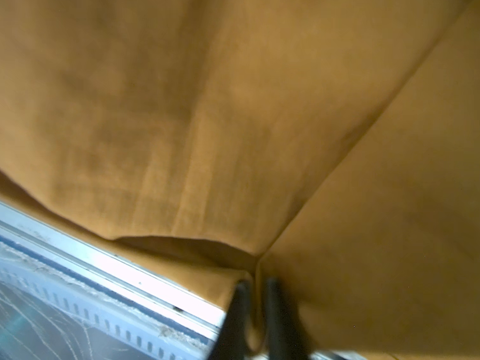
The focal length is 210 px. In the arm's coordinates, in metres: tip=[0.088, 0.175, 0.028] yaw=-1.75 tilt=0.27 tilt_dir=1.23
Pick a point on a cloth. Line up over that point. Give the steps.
Cloth: at (375, 84)
Going straight down, the gripper lands at: (265, 263)
Error right in the image ~ 0.034 m
Error up in the image ~ 0.080 m
Image right, in the arm's axes = (cos(yaw), sin(yaw)) = (cos(-1.75), sin(-1.75)) = (-0.178, -0.984)
Image up, in the arm's axes = (-sin(yaw), cos(yaw)) = (0.984, -0.178)
Move = error right * image right + error up * image up = 0.034 * (-0.178, -0.984) + 0.080 * (0.984, -0.178) = (0.073, -0.048) m
New position = tip + move = (0.088, 0.175) + (0.073, -0.048) = (0.161, 0.127) m
Distance to move = sqrt(0.073**2 + (-0.048)**2) = 0.087 m
Lined up before moving (within 0.02 m)? 0.087 >= 0.02, so no
